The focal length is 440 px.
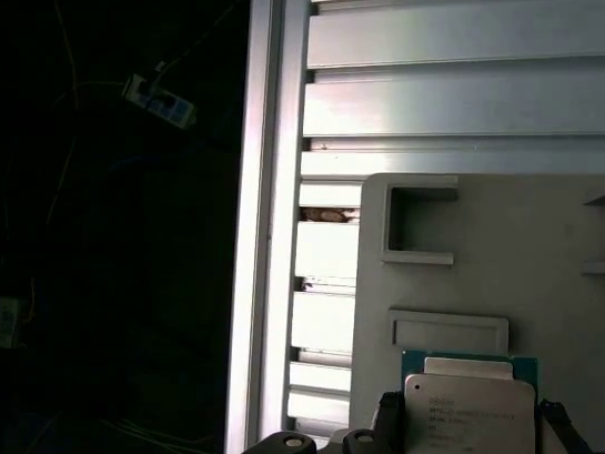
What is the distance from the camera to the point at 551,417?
0.415ft

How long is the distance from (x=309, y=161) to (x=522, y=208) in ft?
0.370

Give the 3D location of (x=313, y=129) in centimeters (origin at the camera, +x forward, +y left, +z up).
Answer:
(24.8, -0.6, 5.4)

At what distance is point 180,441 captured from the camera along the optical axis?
114.9 centimetres

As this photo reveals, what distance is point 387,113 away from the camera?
23.7cm

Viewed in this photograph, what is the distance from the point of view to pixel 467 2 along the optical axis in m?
0.229

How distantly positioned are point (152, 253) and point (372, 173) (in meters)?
1.092

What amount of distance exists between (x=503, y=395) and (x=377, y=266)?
10.0cm

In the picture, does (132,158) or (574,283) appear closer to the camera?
(574,283)

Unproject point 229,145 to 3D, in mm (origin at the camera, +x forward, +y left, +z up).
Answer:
(1185, 193, 213)

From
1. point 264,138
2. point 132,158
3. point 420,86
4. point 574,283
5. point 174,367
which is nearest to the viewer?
point 574,283

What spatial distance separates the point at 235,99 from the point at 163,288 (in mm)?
544

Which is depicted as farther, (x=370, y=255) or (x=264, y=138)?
(x=264, y=138)

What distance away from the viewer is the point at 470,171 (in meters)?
0.222

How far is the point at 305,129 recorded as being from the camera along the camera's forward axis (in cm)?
25.0

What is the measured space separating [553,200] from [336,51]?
0.138m

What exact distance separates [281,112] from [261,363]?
0.467ft

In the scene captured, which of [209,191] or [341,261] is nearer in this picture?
[341,261]

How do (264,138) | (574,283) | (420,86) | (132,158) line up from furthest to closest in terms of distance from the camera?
(132,158)
(264,138)
(420,86)
(574,283)

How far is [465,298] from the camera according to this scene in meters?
0.211

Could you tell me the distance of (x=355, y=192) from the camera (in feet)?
0.781

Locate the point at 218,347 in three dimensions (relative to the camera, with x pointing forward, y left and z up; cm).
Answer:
(114.1, 22.0, -31.6)

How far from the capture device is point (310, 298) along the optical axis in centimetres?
24.1
